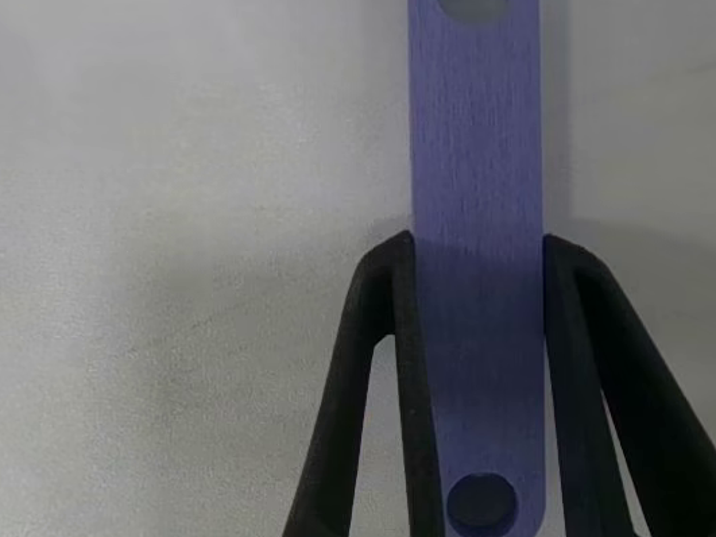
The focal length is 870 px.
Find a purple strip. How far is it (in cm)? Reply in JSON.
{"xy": [475, 161], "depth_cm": 11.4}
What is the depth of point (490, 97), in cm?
11.3
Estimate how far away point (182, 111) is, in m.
0.127
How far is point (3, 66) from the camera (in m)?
0.127
